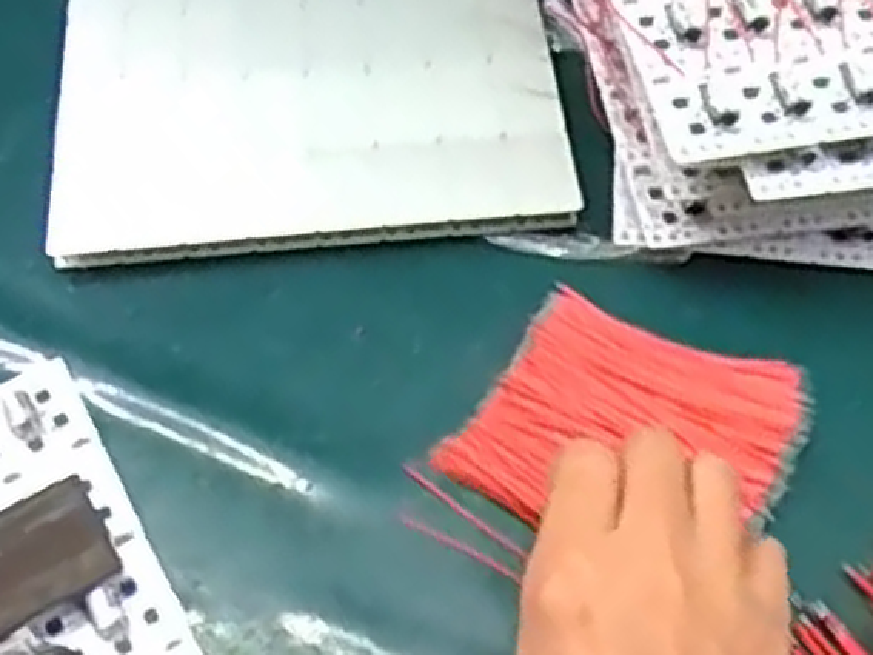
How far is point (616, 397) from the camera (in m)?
0.421
